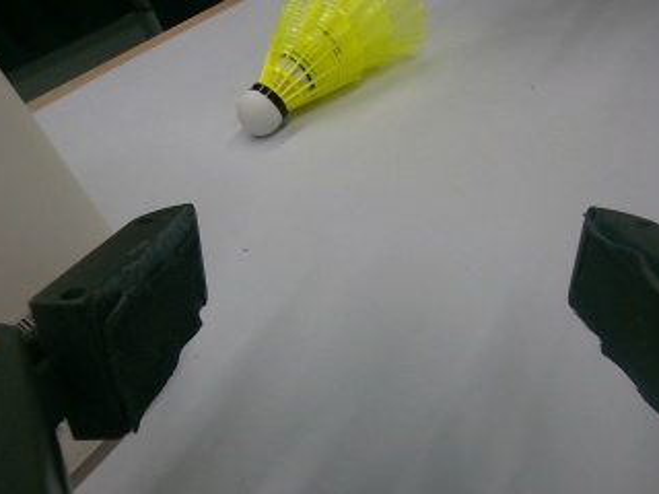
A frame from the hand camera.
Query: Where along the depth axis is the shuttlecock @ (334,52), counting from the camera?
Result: 27.4 centimetres
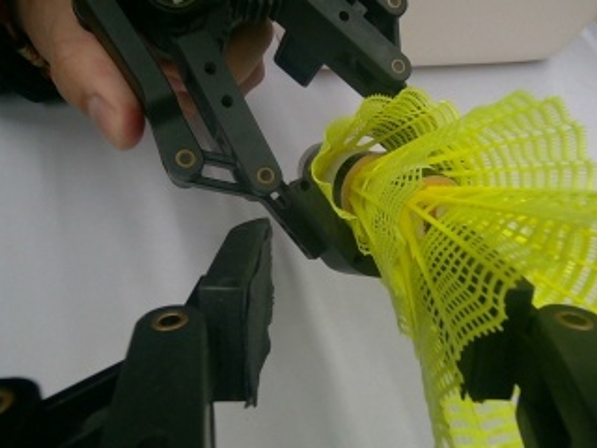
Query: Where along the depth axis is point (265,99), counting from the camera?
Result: 25.6 centimetres
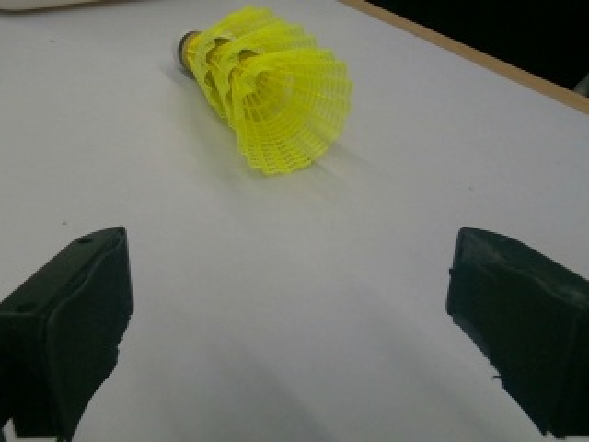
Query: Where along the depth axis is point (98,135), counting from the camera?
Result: 20.9 centimetres
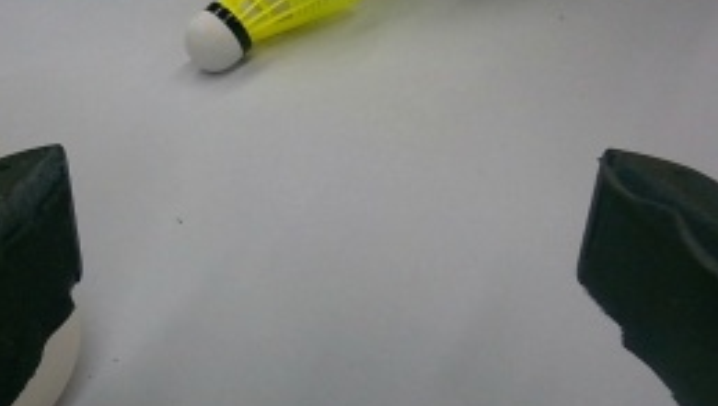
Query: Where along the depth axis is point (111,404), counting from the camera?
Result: 15.3 centimetres
